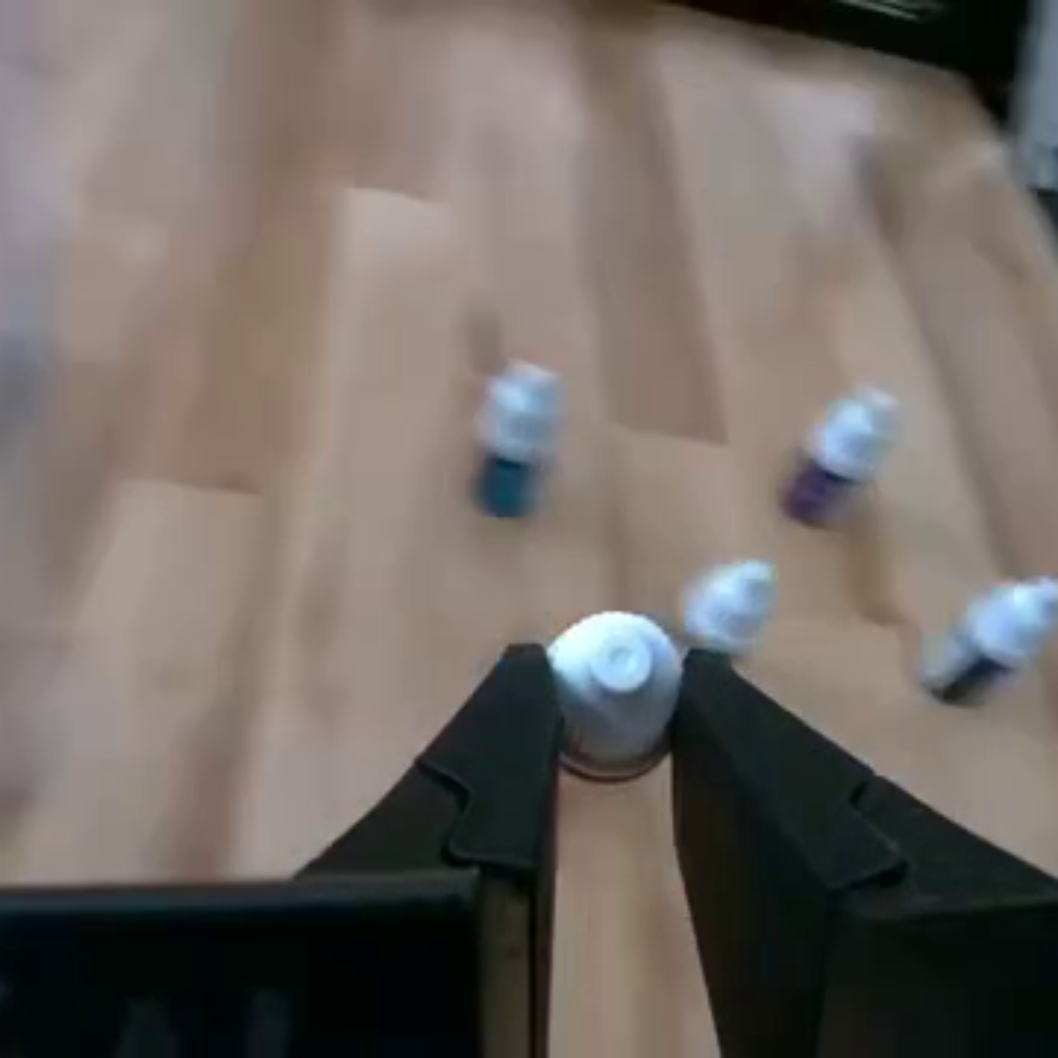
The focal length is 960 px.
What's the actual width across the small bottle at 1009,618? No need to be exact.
roughly 2 cm
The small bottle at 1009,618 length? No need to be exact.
roughly 5 cm
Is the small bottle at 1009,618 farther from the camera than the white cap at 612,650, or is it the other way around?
the small bottle
